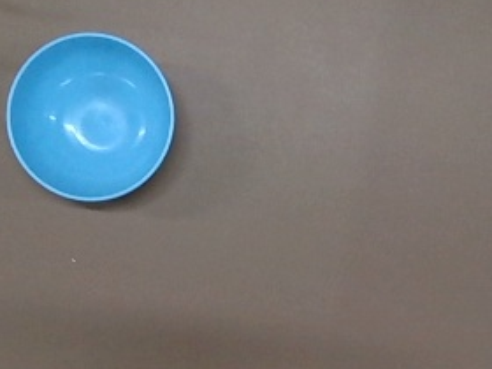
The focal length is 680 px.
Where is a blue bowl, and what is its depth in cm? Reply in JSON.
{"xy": [92, 116], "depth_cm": 58.1}
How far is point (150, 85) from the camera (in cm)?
56.4
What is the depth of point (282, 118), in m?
0.59
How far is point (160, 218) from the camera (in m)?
0.60
